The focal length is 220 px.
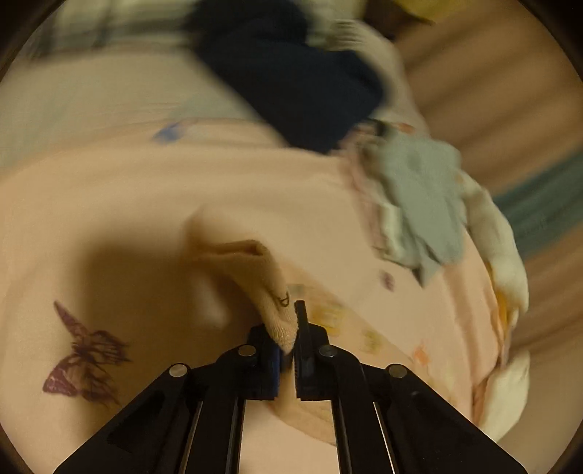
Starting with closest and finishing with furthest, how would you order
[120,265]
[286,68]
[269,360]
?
[269,360]
[120,265]
[286,68]

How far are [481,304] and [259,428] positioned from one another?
55.9 centimetres

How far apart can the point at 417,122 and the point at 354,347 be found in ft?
3.727

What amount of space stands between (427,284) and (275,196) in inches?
13.18

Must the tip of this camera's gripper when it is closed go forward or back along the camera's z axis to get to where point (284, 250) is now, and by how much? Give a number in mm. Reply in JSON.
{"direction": "forward", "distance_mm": 58}

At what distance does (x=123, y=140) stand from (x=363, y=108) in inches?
10.99

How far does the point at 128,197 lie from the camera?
0.117m

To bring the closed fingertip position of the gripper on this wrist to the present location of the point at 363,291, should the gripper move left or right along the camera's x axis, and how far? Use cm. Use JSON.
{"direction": "right", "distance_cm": 8.0}

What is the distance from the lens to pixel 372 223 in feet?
0.894

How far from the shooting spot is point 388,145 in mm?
266

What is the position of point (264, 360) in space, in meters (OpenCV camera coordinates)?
(-0.010, 0.041, 0.077)

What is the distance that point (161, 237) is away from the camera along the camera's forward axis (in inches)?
5.01

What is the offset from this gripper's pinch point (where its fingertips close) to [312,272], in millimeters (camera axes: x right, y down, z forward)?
(20, -16, 68)

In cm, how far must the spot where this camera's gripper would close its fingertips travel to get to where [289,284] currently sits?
4.6

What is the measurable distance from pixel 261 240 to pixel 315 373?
0.121 metres

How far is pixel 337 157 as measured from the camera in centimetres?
29.5

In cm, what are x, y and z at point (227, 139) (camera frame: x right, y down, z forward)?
(-6.1, -10.7, 19.3)

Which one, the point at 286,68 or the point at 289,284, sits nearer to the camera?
the point at 289,284

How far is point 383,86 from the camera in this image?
0.793 ft

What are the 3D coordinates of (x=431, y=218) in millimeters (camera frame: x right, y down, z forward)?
(243, -55, 331)

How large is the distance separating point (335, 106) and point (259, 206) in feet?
0.535

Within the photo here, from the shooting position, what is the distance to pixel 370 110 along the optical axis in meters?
0.254

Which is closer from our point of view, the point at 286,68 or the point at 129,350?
the point at 129,350

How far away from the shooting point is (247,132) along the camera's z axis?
0.699 feet

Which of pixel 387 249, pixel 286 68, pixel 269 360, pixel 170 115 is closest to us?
pixel 269 360

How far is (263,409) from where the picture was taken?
0.121 meters
